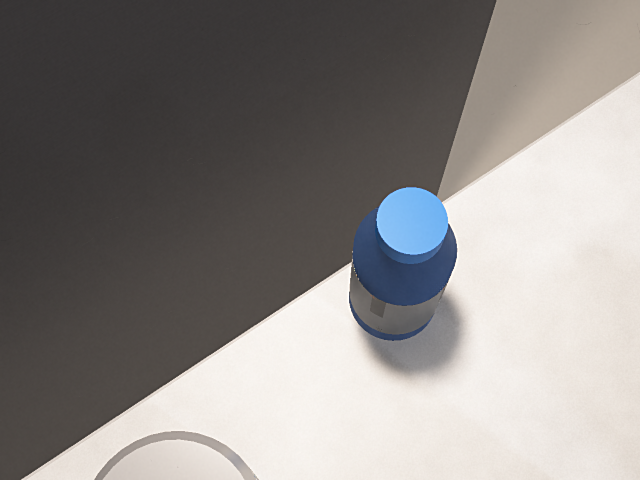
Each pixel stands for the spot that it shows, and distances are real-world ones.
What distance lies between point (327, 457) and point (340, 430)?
0.015m

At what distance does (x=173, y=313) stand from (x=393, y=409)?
0.470m

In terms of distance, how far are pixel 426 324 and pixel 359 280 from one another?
7.6 centimetres

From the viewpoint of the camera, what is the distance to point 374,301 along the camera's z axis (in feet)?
1.448

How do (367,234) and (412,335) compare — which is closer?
(367,234)

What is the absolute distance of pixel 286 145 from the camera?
74.4 centimetres

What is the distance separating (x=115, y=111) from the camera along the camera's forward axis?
0.549 meters

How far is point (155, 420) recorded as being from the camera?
488mm

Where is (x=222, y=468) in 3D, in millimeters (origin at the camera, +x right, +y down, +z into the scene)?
(-39, 90, 373)

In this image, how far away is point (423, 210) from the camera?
0.396 metres

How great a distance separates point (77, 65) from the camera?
490 mm

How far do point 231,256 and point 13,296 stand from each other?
253mm

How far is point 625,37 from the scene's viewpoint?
4.535ft

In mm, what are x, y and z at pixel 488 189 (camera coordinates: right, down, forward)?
(95, -28, 529)

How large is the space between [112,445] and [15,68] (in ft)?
0.643

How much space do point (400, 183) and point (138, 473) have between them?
68.5 cm

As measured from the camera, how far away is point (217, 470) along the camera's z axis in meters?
0.372

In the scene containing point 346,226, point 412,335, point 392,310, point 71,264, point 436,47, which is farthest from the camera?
point 346,226

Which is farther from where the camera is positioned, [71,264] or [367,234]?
[71,264]

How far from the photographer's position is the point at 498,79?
136.1 cm

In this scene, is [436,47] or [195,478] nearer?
[195,478]

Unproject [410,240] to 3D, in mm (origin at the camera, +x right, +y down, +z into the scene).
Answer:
(38, 0, 391)

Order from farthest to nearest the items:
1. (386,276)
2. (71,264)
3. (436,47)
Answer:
(436,47) → (71,264) → (386,276)
